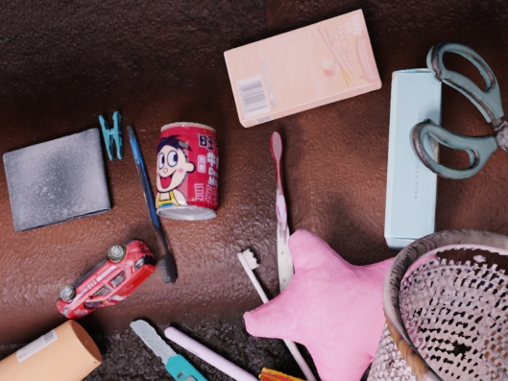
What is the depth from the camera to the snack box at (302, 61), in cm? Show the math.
Opposite edges: (231, 88), (372, 46)
Physical size across the view ≈ 15.9 cm
Size in pixels = √((372 - 231)² + (88 - 46)²) = 147 px
Focal length ≈ 880 px
Distance = focal length × physical size / size in pixels = 880 × 15.9 / 147 = 95.2 cm
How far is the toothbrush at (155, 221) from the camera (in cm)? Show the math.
Opposite edges: (132, 126), (171, 283)
Physical size across the view ≈ 18.1 cm
Size in pixels = √((171 - 132)² + (283 - 126)²) = 162 px
Distance = focal length × physical size / size in pixels = 880 × 18.1 / 162 = 98.3 cm
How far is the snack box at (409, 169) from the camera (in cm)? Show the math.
Opposite edges: (414, 69), (404, 246)
Physical size across the view ≈ 18.2 cm
Size in pixels = √((414 - 404)² + (246 - 69)²) = 177 px
Distance = focal length × physical size / size in pixels = 880 × 18.2 / 177 = 90.5 cm
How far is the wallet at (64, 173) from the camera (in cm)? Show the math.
Opposite edges: (7, 190), (105, 169)
Physical size across the view ≈ 11.3 cm
Size in pixels = √((105 - 7)² + (190 - 169)²) = 100 px
Distance = focal length × physical size / size in pixels = 880 × 11.3 / 100 = 99.4 cm
